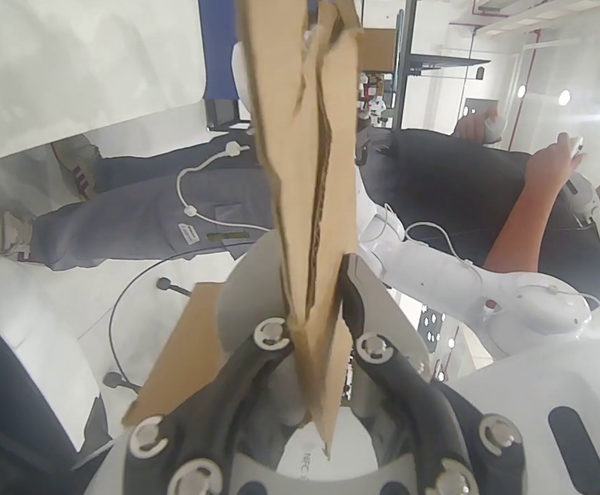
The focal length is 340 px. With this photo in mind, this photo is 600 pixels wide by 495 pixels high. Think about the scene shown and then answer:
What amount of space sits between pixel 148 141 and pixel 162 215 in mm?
871

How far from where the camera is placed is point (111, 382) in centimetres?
134.5

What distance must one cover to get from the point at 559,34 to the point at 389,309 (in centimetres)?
920.0

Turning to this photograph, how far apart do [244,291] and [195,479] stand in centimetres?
6.1

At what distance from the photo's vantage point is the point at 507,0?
667.2 cm

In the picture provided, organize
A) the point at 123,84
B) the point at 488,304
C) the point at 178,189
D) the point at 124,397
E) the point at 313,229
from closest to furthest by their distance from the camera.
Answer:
the point at 313,229 < the point at 123,84 < the point at 488,304 < the point at 178,189 < the point at 124,397

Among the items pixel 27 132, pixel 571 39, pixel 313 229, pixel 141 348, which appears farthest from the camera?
pixel 571 39

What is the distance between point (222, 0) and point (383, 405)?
705 millimetres

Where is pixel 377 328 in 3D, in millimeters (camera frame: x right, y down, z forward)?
(22, 23, 96)

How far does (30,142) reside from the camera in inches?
11.89

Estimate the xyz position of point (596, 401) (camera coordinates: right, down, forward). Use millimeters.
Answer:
(241, 125, 242)

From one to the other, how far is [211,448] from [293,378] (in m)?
0.031

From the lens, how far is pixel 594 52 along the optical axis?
5.533 meters

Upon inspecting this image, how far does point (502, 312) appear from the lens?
467 mm

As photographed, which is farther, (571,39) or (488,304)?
(571,39)

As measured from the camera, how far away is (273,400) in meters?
0.086

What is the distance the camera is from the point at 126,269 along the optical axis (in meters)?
1.482

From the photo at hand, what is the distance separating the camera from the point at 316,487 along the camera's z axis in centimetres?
6.0

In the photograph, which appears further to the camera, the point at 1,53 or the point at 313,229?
the point at 1,53

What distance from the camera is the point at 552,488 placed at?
0.713 ft

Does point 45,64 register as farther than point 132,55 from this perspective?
No

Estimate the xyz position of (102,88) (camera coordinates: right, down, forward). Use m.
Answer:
(-0.212, -0.170, 0.380)

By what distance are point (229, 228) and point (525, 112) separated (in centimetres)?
872.5
